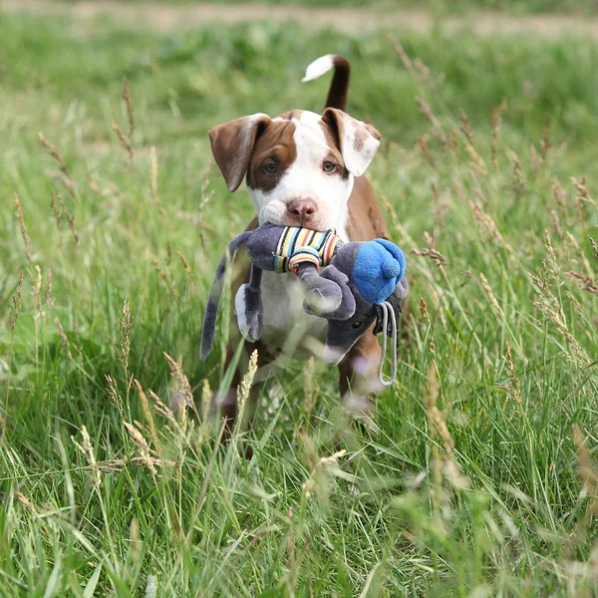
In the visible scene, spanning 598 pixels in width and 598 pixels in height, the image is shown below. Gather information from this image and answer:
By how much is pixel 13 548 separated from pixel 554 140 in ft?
13.0

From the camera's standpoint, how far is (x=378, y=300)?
1.82 meters

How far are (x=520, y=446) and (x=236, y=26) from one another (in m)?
6.11

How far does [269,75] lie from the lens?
6156 millimetres

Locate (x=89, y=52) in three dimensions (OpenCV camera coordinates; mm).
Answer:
(-1889, -2221, 7441)

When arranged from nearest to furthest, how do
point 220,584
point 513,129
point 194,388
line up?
point 220,584 → point 194,388 → point 513,129

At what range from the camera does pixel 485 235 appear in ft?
8.34

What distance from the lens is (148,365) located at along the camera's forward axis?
96.5 inches

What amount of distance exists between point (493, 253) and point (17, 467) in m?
1.68

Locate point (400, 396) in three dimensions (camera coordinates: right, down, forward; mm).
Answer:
(264, 254, 2156)

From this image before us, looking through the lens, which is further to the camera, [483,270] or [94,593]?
[483,270]

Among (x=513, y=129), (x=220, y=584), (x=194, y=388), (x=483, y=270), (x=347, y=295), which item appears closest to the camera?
(x=220, y=584)

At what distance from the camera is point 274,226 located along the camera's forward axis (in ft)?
6.41

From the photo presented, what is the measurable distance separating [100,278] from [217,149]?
3.33 feet

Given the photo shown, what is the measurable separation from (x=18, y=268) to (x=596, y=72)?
3.76 meters

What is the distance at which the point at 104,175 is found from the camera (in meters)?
4.40

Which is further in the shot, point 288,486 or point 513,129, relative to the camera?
point 513,129

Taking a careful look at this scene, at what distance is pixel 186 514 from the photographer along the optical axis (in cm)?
185

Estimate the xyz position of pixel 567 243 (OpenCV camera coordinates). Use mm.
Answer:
(842, -173, 2592)

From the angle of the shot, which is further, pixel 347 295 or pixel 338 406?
pixel 338 406

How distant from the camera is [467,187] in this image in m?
3.37

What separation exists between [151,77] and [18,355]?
4.37 metres

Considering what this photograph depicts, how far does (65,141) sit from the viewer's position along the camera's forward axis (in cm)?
466
